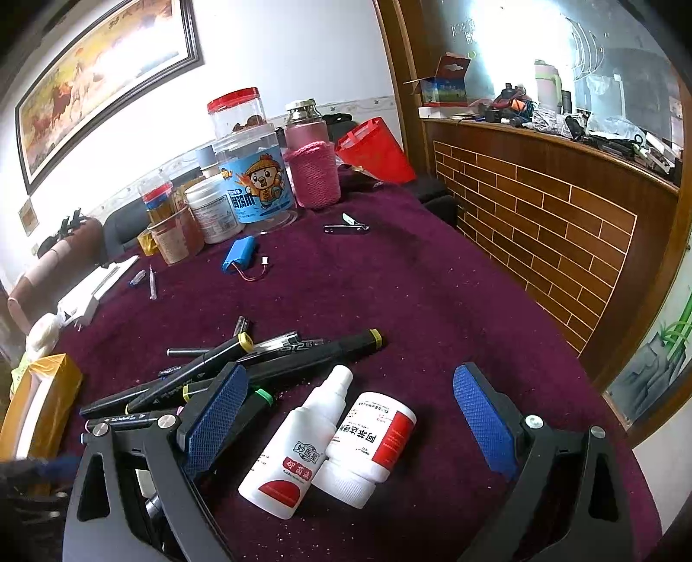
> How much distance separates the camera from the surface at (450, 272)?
~22.4 centimetres.
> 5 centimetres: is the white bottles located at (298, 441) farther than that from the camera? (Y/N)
Y.
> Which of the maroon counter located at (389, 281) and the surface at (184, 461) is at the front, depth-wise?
The surface at (184, 461).
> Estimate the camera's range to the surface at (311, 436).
~11.9 centimetres.
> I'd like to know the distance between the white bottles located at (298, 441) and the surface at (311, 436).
~0.7 centimetres.
